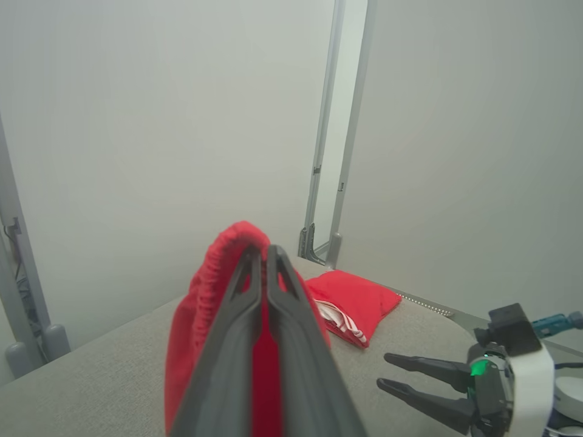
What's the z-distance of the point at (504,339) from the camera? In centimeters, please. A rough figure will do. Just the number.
27

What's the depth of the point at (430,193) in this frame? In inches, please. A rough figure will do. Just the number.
41

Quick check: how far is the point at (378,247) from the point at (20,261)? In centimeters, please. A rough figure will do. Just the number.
109

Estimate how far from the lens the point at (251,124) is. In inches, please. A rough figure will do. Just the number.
36

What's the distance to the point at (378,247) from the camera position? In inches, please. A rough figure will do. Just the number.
47

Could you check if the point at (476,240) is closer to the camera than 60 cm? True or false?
false

